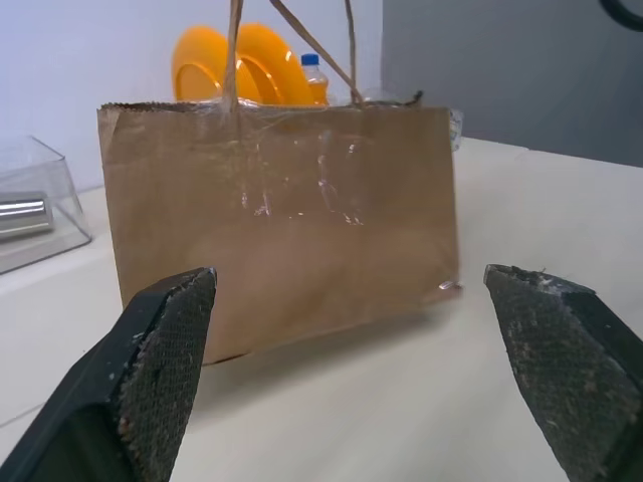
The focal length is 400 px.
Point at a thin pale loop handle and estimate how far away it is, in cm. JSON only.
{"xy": [233, 102], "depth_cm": 19.8}
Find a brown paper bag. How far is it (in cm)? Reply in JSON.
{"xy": [317, 210], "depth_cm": 22.3}
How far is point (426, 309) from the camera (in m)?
0.299
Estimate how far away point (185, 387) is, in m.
0.079
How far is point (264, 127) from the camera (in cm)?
20.6
